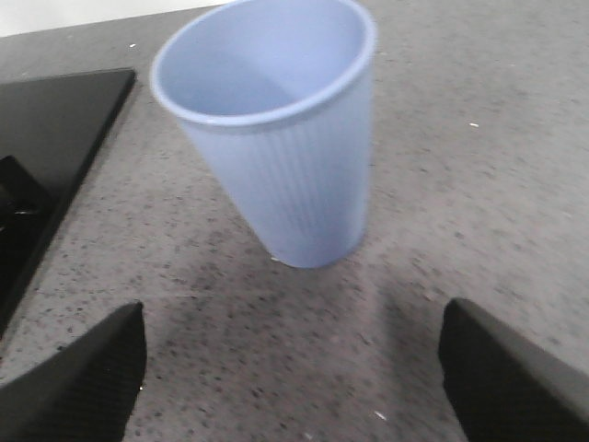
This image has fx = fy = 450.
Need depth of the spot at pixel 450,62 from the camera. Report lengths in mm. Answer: Somewhere near 314 mm.
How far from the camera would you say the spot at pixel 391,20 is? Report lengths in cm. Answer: Approximately 36.2 cm.
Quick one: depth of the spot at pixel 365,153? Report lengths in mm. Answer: It's about 185 mm away.
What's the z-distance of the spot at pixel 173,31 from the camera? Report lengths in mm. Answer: 419 mm from the camera.
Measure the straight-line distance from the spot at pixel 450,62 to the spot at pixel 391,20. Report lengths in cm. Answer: 7.5 cm
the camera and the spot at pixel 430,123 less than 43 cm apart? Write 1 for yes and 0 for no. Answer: 1
